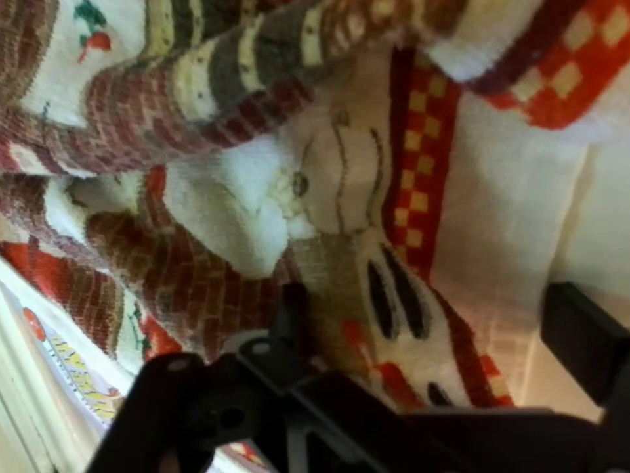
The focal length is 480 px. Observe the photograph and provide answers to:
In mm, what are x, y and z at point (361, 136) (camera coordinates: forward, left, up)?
(145, -14, 30)

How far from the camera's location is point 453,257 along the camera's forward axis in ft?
0.535

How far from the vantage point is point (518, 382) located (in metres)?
0.167

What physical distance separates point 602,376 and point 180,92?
0.458 feet

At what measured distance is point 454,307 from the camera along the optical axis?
0.169 meters

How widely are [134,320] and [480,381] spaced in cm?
15.2

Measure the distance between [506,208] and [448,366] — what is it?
0.172 ft

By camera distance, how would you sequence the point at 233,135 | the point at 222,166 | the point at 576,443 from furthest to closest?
the point at 222,166 > the point at 233,135 > the point at 576,443

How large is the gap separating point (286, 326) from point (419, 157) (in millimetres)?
67

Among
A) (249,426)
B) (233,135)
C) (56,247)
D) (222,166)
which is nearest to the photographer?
(249,426)

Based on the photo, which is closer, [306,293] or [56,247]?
[306,293]

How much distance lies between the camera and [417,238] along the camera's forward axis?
0.534 feet

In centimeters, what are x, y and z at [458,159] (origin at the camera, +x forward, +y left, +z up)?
(15.0, -4.5, 2.4)

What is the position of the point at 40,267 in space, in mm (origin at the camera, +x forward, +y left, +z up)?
(250, 138, -16)

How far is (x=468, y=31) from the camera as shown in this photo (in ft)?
0.347

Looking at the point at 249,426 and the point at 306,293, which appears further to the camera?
the point at 306,293

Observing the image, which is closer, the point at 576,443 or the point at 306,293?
the point at 576,443

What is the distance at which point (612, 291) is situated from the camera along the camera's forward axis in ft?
0.449

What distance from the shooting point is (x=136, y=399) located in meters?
0.099

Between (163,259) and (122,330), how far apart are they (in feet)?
0.211

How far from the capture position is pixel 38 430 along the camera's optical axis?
0.433m

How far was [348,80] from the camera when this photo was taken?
14.0cm

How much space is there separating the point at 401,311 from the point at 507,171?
0.053 metres
